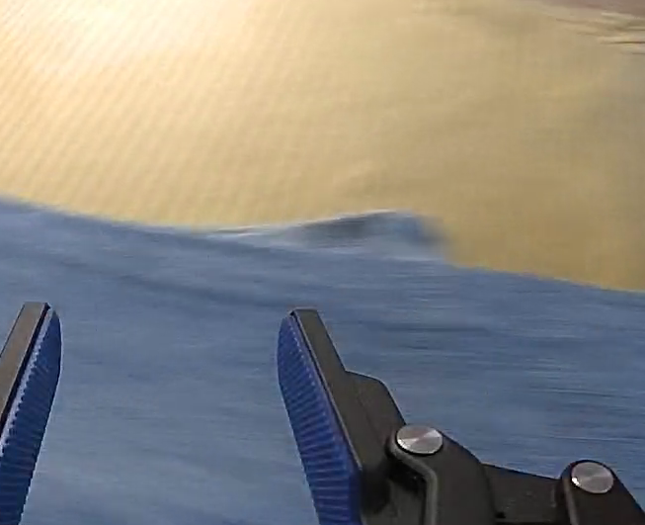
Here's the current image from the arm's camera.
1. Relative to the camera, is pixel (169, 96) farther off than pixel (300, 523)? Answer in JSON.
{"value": true}
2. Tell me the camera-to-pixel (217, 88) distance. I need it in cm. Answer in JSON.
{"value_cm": 29.0}
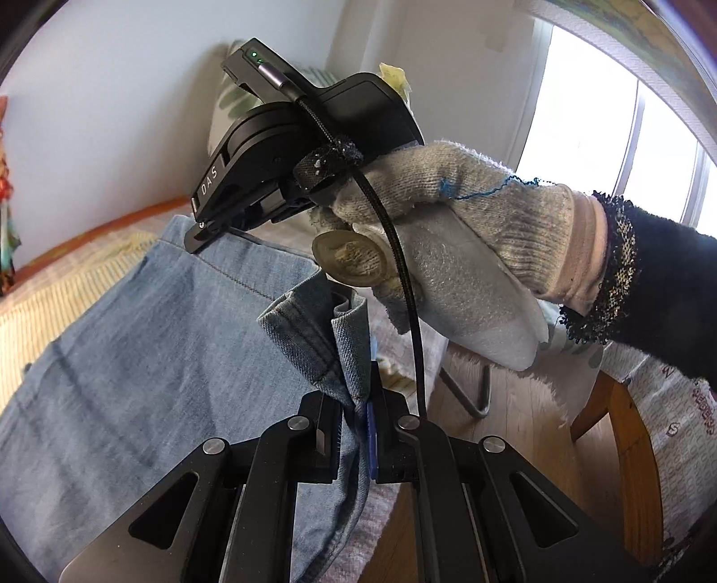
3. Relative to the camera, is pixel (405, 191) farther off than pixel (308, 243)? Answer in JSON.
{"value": false}
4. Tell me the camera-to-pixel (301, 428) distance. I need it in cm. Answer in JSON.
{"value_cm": 7.1}
